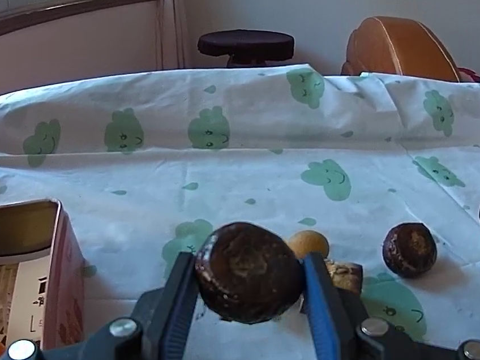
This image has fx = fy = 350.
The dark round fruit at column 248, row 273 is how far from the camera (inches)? 4.1 in
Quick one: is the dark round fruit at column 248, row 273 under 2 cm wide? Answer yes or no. no
